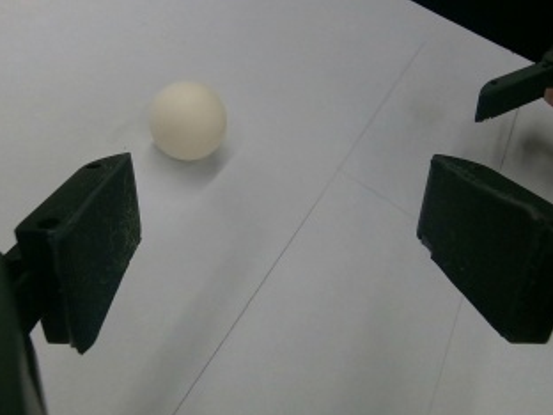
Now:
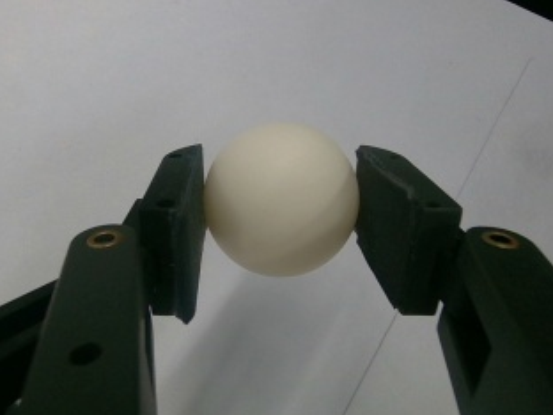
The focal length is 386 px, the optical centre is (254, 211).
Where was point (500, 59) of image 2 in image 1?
[399, 41]
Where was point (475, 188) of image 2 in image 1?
[373, 134]
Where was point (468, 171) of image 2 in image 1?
[368, 121]
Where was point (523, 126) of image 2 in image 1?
[414, 91]
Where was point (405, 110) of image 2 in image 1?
[318, 76]
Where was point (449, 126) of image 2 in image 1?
[354, 89]
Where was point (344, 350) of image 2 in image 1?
[263, 245]
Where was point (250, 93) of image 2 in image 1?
[188, 58]
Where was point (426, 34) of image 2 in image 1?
[339, 20]
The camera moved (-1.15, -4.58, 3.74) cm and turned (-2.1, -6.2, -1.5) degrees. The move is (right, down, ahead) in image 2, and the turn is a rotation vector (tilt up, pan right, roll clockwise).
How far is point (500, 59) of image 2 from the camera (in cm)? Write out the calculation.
Same point in image 1: (399, 41)
Lens distortion: small
With the camera's turn undone = (399, 41) rotated by (2.1, 6.2, 1.5) degrees = (457, 19)
Parallax in x = 457 - 500 = -43 px
Pixels from centre = 457 - 254 = 203 px
Depth = (focal length × move right - pixels from centre × move ahead) / parallax = (386 × (-1.15) - 203 × 3.74) / (-43) = (-443.9 - 759.22) / (-43) = -1203.12 / (-43) = 28.0 cm
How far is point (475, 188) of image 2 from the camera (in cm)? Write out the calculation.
Same point in image 1: (373, 134)
Lens distortion: small
With the camera's turn undone = (373, 134) rotated by (2.1, 6.2, 1.5) degrees = (424, 120)
Parallax in y = 120 - 188 = -68 px
Pixels from centre = 120 - 211 = -91 px
Depth = (focal length × move down - pixels from centre × move ahead) / parallax = (386 × (-4.58) - (-91) × 3.74) / (-68) = (-1767.88 - (-340.34)) / (-68) = -1427.54 / (-68) = 21.0 cm
